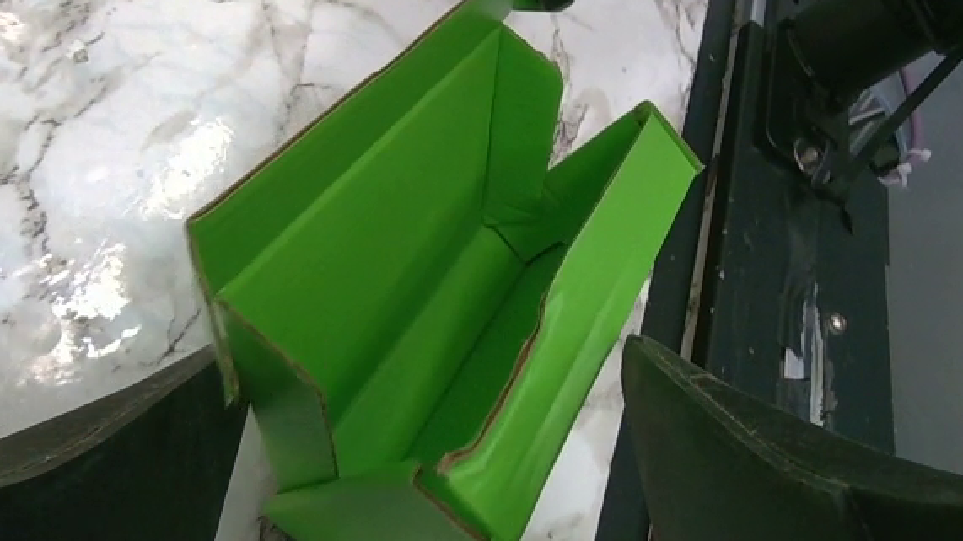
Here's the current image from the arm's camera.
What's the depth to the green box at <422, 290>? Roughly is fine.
20 centimeters
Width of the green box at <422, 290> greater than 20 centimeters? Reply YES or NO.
NO
